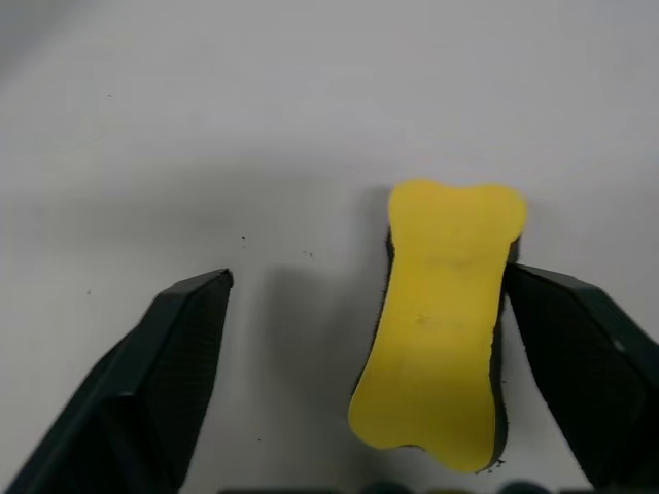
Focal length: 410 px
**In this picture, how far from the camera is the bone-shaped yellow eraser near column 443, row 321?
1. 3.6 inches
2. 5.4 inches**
1

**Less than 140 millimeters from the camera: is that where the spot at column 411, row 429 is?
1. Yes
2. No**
1

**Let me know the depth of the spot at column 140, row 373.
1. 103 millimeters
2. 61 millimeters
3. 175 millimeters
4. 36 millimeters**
2

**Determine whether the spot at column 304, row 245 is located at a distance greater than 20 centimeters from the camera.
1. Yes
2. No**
2

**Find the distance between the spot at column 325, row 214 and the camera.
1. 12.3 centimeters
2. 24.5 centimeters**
1

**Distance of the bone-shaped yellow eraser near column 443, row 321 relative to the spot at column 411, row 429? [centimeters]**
2.4 centimeters

